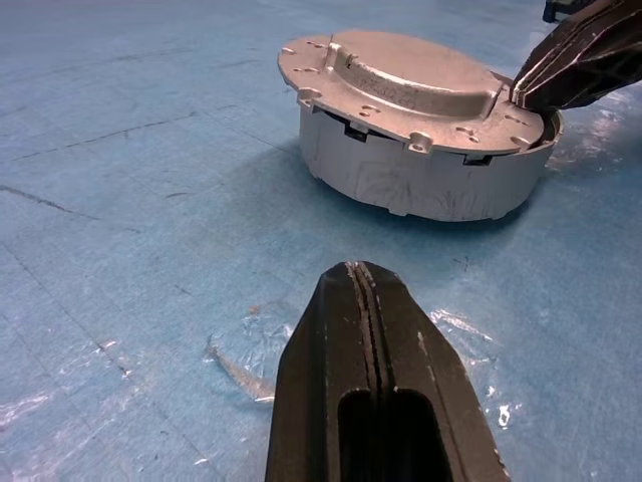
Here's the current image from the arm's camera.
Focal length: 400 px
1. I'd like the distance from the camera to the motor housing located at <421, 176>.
About 12.6 cm.
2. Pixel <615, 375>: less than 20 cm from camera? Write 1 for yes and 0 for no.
1
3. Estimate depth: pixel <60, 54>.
Roughly 23.5 cm from the viewpoint.
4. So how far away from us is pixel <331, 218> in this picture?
Looks like 14.2 cm.
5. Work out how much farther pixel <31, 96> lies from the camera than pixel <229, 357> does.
Depth difference is 9.4 cm.
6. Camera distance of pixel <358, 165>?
Approximately 13.1 cm.
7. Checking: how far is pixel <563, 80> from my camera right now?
13.4 cm, roughly.
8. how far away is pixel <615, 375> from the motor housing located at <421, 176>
Best guess: 7.5 cm.
